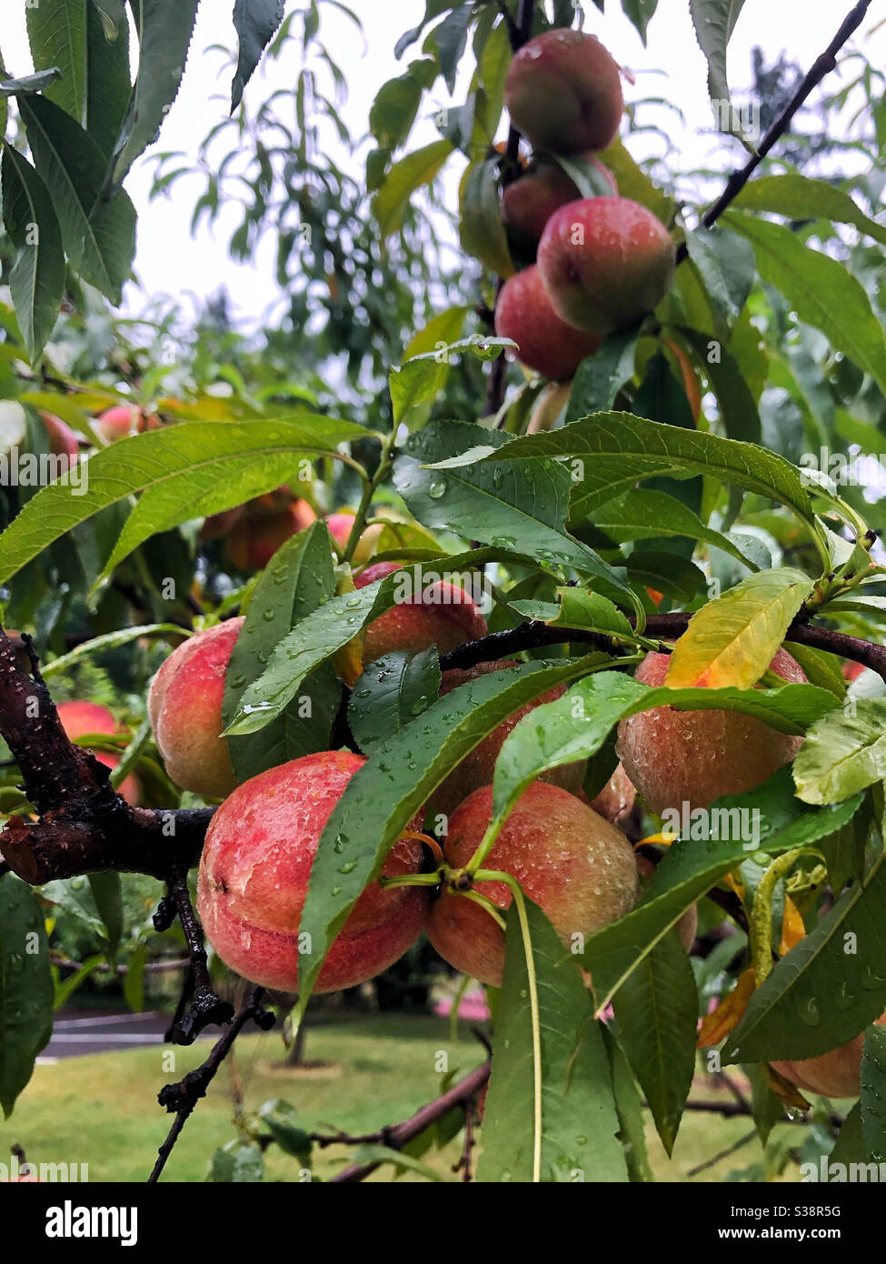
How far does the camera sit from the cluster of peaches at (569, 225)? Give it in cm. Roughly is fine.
Roughly 56 cm.
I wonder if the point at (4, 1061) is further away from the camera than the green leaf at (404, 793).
Yes.
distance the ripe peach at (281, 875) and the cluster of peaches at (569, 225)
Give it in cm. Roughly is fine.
Roughly 33 cm.
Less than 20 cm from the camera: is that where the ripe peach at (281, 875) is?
No.
